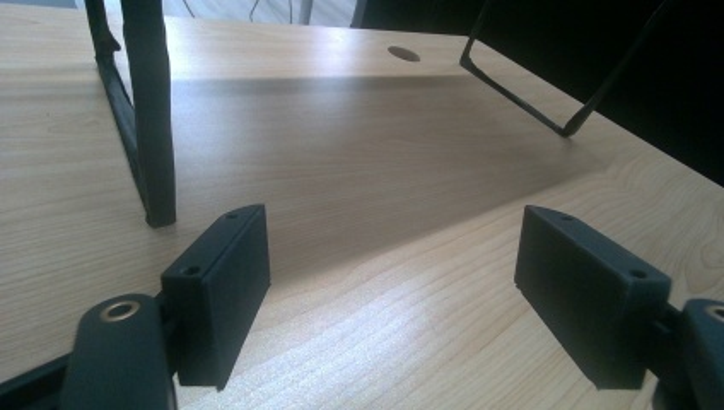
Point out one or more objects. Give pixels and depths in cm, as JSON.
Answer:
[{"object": "table", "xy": [359, 154], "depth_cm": 30.4}]

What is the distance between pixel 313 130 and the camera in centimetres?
31.4

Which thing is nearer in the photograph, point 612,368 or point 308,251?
point 612,368

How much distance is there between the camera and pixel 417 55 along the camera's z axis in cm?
54.4

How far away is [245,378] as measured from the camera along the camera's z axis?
155 mm

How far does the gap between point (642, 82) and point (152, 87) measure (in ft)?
2.690

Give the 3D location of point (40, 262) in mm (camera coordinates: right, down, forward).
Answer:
(-147, 27, 169)

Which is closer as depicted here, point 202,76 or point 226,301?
point 226,301

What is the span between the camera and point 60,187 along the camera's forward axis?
20.3 cm

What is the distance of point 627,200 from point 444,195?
213 millimetres

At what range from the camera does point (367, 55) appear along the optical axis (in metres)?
0.490

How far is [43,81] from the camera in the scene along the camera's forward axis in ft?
0.884

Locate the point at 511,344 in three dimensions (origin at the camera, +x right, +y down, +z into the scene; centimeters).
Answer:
(8.3, 7.7, 20.2)

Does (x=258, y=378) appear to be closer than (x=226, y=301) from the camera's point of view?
No

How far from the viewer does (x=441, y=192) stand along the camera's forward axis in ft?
0.966

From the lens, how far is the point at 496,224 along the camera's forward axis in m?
0.280

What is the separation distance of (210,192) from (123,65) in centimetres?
14.0

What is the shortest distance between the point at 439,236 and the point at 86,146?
236mm
